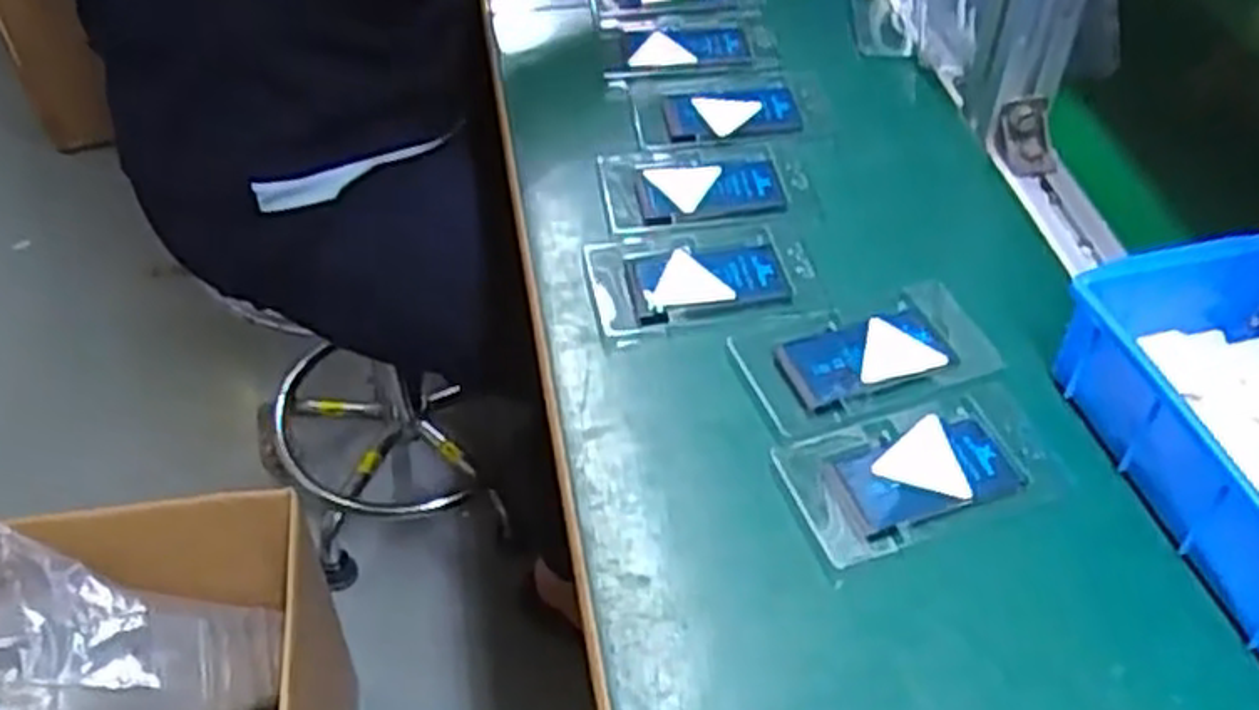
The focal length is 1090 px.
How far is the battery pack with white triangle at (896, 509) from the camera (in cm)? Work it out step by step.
Edge pixels: (796, 512), (1037, 434)
Physical span ≈ 12.1 cm
Span in pixels = √((1037 − 796)² + (512 − 434)²) = 253 px
Depth = focal length × physical span ÷ span in pixels = 1090 × 12.1 ÷ 253 = 52.1 cm
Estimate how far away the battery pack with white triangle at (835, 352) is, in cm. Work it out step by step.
Edge pixels: (752, 395), (973, 319)
Physical span ≈ 12.2 cm
Span in pixels = √((973 − 752)² + (395 − 319)²) = 234 px
Depth = focal length × physical span ÷ span in pixels = 1090 × 12.2 ÷ 234 = 56.8 cm
